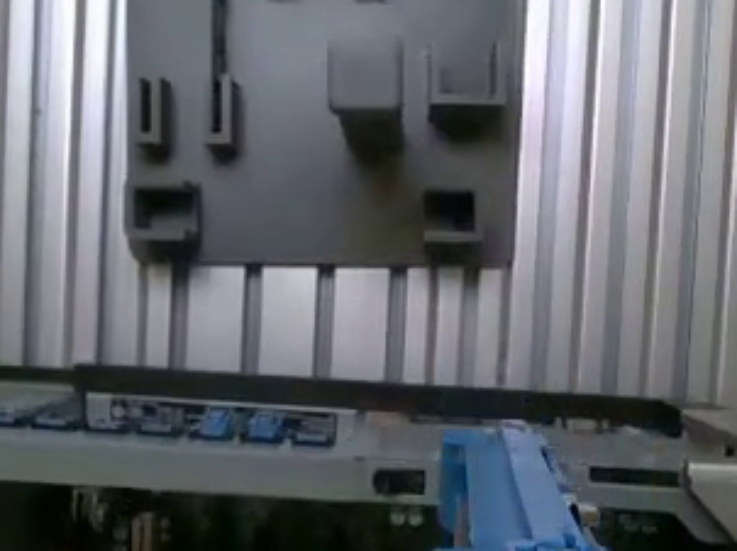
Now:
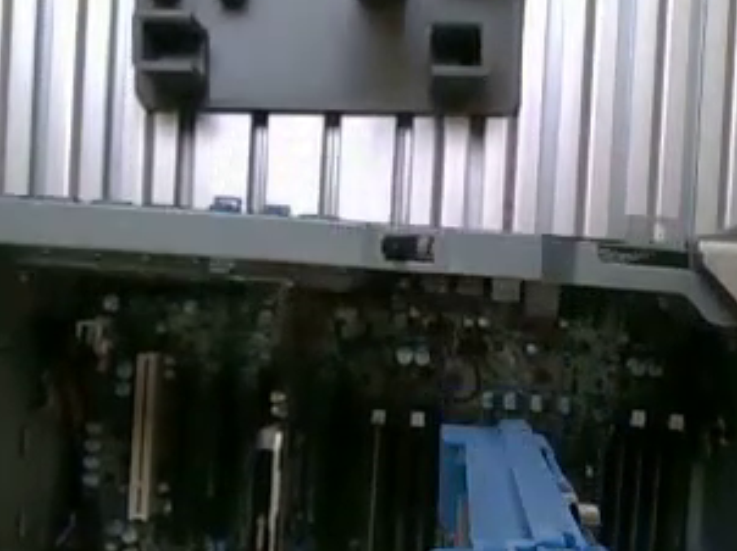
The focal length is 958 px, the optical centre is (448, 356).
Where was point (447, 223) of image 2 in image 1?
[441, 373]
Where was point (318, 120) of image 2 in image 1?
[312, 271]
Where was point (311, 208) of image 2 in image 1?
[306, 355]
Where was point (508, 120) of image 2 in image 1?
[502, 271]
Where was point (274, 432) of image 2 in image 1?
out of view
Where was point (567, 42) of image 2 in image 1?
[562, 189]
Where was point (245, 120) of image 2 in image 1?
[238, 271]
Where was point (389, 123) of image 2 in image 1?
[383, 272]
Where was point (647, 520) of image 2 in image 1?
out of view
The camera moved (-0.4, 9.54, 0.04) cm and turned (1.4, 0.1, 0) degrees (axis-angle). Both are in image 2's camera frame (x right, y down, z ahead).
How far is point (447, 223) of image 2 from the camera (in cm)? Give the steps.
In image 1: (441, 373)
Lens distortion: small
Corrected for the turn = (441, 373) rotated by (-1.4, -0.1, 0) degrees = (439, 396)
Shift in y = 396 − 223 = 173 px
Pixels from centre = 396 − 356 = 40 px
Depth = (focal length × move down − pixels from centre × move ahead) ÷ shift = (958 × 9.54 − 40 × 0.04) ÷ 173 = (9139.32 − 1.6) ÷ 173 = 9137.72 ÷ 173 = 52.8 cm
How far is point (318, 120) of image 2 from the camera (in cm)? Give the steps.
In image 1: (312, 271)
Lens distortion: small
Corrected for the turn = (312, 271) rotated by (-1.4, -0.1, 0) degrees = (311, 295)
Shift in y = 295 − 120 = 175 px
Pixels from centre = 295 − 356 = -61 px
Depth = (focal length × move down − pixels from centre × move ahead) ÷ shift = (958 × 9.54 − (-61) × 0.04) ÷ 175 = (9139.32 − (-2.44)) ÷ 175 = 9141.76 ÷ 175 = 52.2 cm
